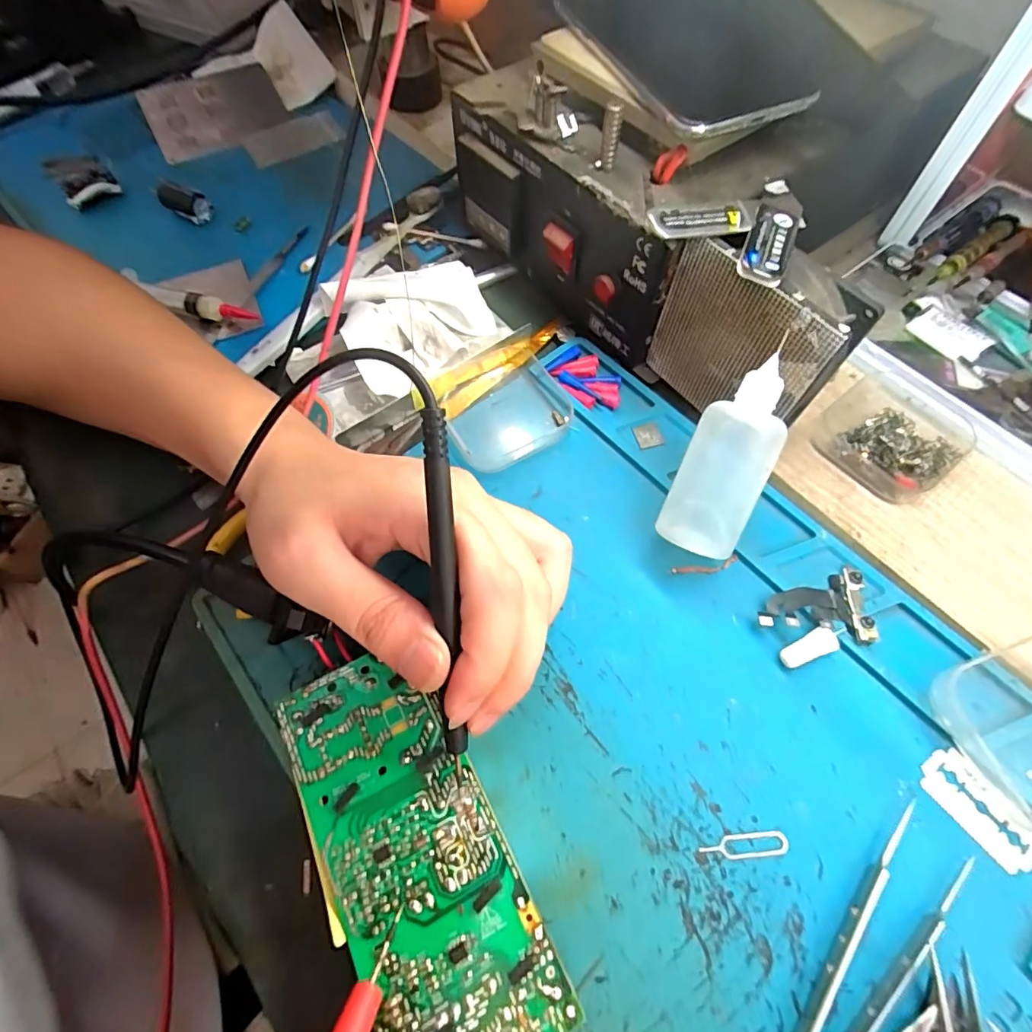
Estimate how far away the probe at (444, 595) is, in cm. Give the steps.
Edge pixels: (439, 410), (458, 785)
Real span ~ 11.8 cm
Span in the image = sqrt((458 - 439)**2 + (785 - 410)**2) = 375 px
Focal length ~ 520 px
Depth = focal length * real span / span in the image = 520 * 11.8 / 375 = 16.4 cm
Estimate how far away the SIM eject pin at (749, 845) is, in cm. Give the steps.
Edge pixels: (697, 851), (789, 842)
Real span ~ 3.4 cm
Span in the image = sqrt((789 - 697)**2 + (851 - 842)**2) = 92 px
Depth = focal length * real span / span in the image = 520 * 3.4 / 92 = 19.2 cm
